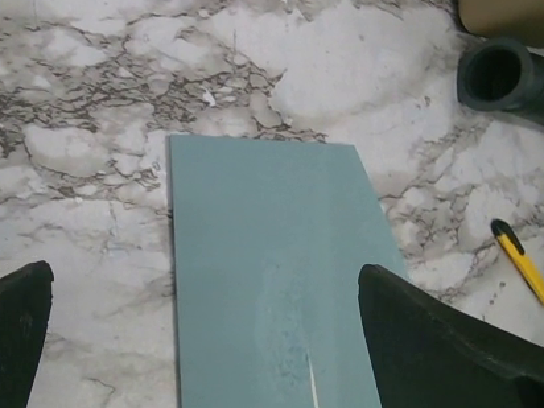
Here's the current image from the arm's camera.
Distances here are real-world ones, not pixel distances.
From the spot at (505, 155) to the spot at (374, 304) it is 36 cm.
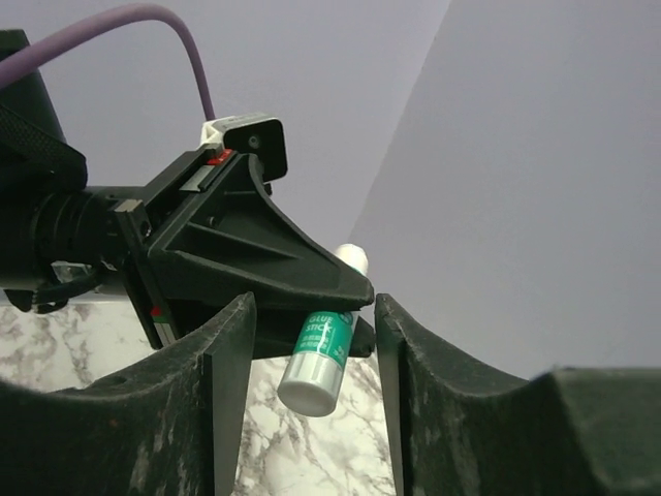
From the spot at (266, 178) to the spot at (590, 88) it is 48 cm.
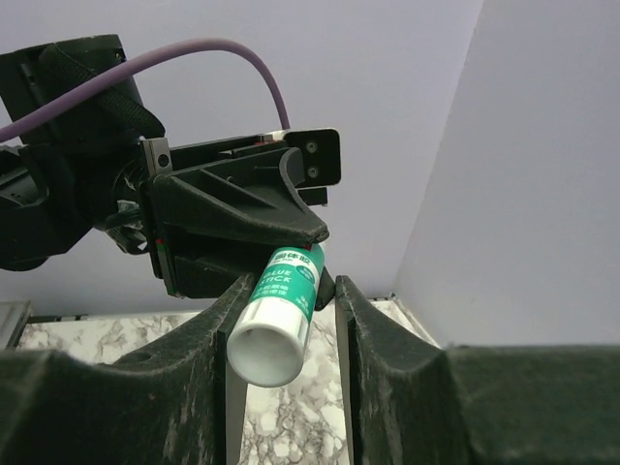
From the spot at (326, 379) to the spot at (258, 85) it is 49 cm.
